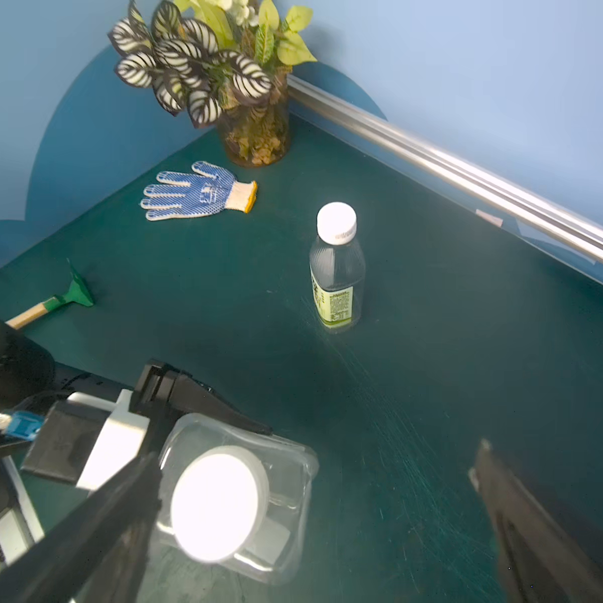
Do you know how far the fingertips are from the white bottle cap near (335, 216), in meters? 0.277 m
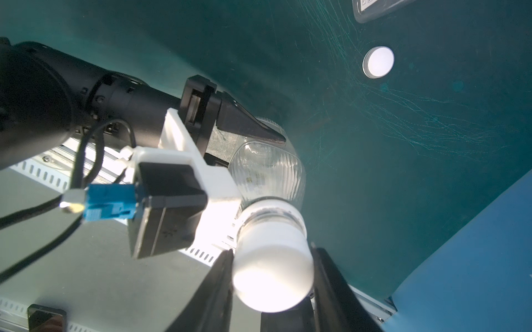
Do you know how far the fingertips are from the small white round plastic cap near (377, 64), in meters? 0.299 m
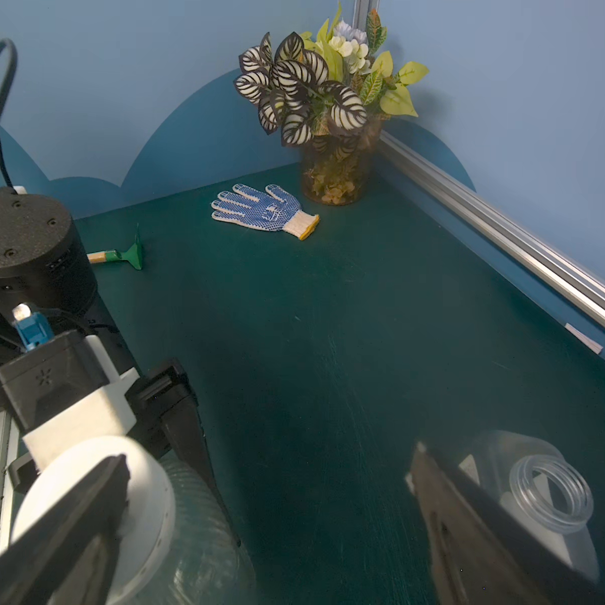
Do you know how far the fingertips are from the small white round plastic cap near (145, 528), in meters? 0.039 m
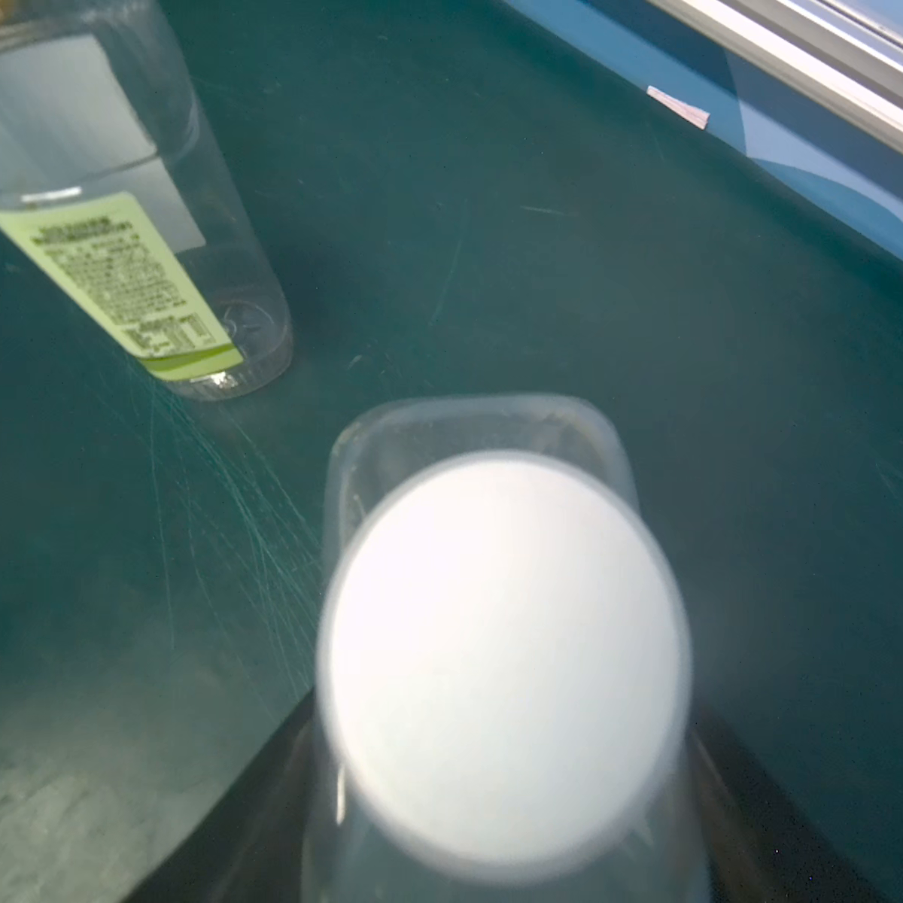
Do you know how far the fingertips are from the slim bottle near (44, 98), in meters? 0.158 m
